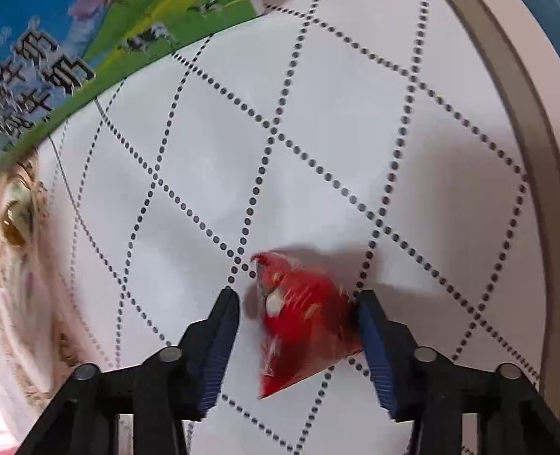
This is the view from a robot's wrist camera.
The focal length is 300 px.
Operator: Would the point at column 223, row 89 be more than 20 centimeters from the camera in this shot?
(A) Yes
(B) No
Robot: B
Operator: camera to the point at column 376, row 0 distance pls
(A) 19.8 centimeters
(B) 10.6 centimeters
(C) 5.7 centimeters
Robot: B
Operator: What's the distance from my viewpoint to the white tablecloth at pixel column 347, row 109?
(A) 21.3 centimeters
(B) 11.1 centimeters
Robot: B
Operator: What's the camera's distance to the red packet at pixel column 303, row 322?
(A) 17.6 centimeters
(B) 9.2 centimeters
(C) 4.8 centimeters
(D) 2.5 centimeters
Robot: B
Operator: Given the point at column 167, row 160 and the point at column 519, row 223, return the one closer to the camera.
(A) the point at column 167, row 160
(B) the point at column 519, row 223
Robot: B
